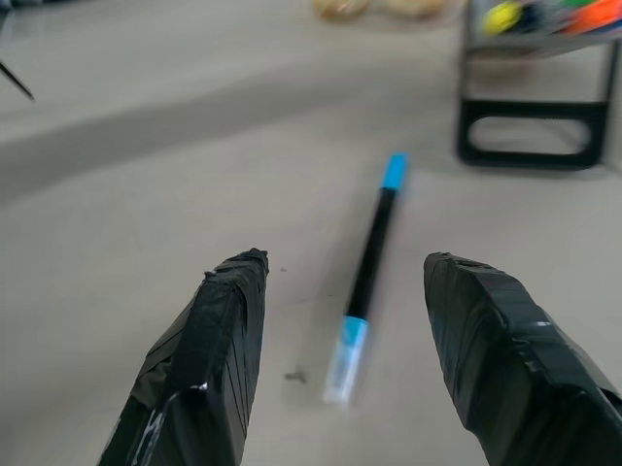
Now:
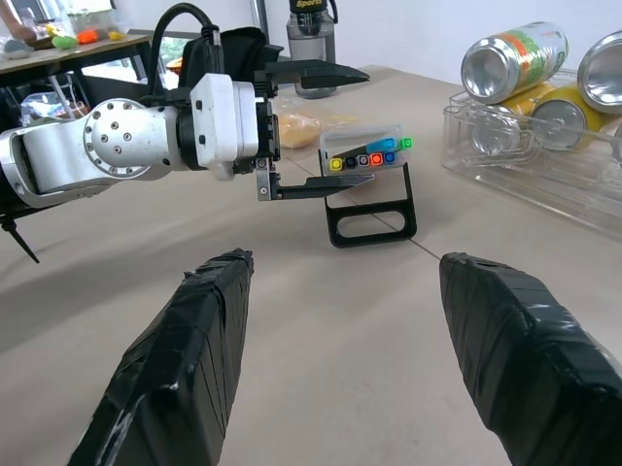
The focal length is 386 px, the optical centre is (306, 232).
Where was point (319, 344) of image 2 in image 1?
hidden
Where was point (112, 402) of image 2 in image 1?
on the gripper
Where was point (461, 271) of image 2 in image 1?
on the gripper
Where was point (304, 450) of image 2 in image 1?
out of view
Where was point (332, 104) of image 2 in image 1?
out of view
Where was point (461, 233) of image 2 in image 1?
out of view
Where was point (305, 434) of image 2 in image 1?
out of view
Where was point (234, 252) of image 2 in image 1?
on the gripper
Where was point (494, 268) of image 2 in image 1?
on the gripper
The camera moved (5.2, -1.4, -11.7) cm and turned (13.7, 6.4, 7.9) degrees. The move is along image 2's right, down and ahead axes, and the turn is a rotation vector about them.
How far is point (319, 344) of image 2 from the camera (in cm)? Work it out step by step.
Match in image 1: hidden, so can't triangulate
Depth ≈ 26.2 cm
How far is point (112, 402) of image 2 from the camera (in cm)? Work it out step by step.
Match in image 1: it moves with the camera, so can't triangulate
Depth ≈ 5.7 cm
